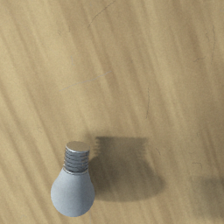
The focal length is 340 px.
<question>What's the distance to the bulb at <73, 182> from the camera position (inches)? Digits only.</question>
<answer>7.2</answer>
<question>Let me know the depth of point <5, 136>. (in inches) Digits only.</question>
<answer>7.6</answer>
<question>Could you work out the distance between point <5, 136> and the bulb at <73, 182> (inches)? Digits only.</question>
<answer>1.9</answer>
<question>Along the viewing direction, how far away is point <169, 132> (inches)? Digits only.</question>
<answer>8.0</answer>
